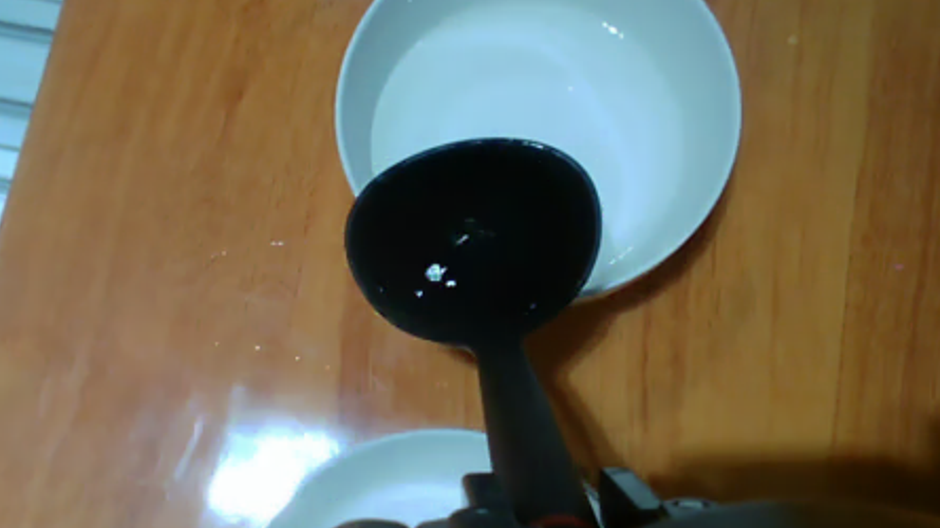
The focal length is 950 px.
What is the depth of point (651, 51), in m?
0.475
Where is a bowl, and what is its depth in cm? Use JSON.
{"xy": [537, 39], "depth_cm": 49.7}
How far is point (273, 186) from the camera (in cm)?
51.3
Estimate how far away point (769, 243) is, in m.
0.492
